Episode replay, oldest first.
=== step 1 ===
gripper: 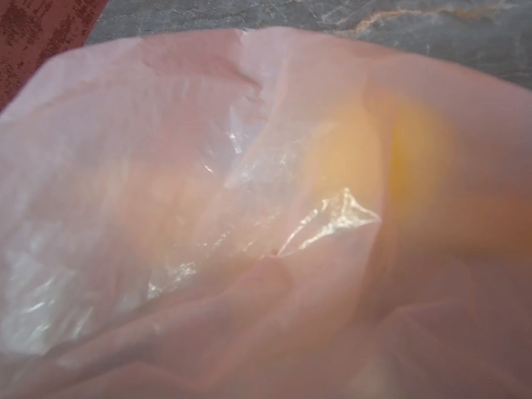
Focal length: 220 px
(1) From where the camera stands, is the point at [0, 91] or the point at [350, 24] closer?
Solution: point at [350, 24]
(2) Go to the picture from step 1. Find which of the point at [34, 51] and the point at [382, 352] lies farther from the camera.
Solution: point at [34, 51]
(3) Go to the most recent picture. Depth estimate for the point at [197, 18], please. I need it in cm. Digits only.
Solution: 22.5
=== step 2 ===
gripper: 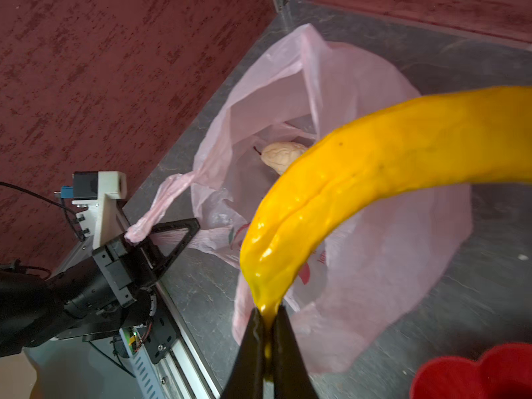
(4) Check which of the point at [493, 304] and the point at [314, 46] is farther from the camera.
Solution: point at [493, 304]
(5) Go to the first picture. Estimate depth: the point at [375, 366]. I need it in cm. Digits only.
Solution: 9.0
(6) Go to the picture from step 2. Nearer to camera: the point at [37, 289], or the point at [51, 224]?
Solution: point at [37, 289]
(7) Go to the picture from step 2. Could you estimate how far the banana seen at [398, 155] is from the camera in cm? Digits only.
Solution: 6.6
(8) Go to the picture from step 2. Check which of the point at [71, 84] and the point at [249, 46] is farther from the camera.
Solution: point at [249, 46]
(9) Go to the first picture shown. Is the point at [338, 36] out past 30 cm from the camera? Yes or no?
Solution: No
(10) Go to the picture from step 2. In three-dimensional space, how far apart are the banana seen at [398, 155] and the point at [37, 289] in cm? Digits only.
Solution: 31.3
